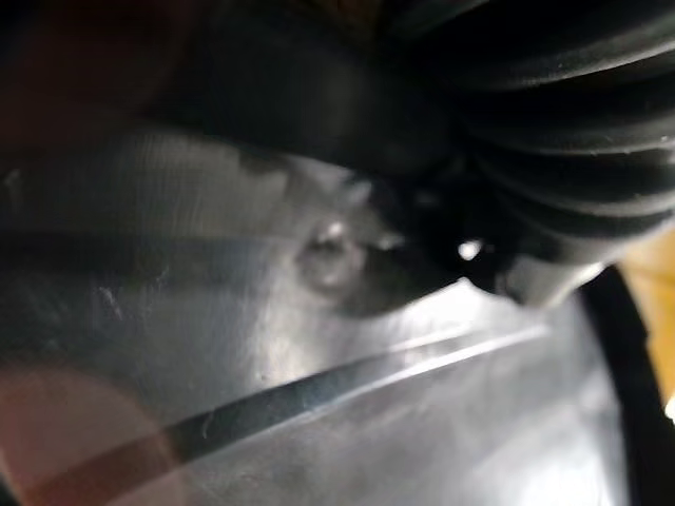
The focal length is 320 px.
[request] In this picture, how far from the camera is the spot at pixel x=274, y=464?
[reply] 6.5 cm
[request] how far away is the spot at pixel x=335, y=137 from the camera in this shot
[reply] 7.5 cm
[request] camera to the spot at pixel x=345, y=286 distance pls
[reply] 8.4 cm
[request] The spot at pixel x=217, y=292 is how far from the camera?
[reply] 6.5 cm
